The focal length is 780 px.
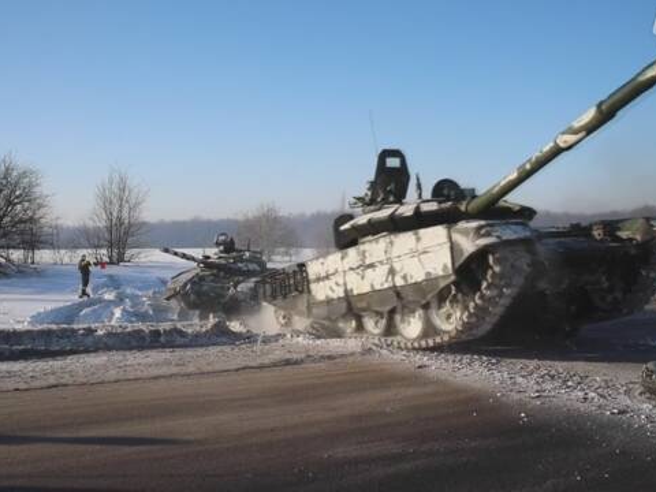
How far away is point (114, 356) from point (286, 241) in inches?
2469

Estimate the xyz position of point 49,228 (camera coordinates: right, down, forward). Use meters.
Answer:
(-16.35, -1.00, 45.91)

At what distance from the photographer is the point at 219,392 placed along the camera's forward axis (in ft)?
26.4

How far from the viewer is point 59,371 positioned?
32.4ft

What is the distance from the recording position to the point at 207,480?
4.95 m

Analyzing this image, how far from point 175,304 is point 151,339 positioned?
7.23 meters

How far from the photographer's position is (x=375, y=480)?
497 centimetres

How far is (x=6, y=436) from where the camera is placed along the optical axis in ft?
20.3

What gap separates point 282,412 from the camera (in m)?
7.03

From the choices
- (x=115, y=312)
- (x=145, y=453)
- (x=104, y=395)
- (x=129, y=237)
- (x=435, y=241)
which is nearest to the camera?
(x=145, y=453)

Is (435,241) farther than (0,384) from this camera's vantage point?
Yes

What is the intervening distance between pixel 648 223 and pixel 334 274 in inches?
209

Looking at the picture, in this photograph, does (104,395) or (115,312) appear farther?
(115,312)

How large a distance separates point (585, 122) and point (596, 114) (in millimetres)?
196

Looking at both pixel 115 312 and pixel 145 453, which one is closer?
pixel 145 453

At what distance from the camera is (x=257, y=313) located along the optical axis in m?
19.1

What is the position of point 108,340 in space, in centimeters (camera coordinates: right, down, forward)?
(-366, 159, 1304)

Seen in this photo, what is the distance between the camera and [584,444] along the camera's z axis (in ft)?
19.0

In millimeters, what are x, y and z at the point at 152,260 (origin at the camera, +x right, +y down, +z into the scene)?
(-13413, 1098, 59672)

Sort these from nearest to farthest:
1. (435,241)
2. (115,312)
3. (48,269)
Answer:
(435,241) < (115,312) < (48,269)

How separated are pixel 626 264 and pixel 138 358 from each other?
759cm

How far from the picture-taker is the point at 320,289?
48.0 feet

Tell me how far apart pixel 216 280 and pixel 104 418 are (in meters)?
13.4
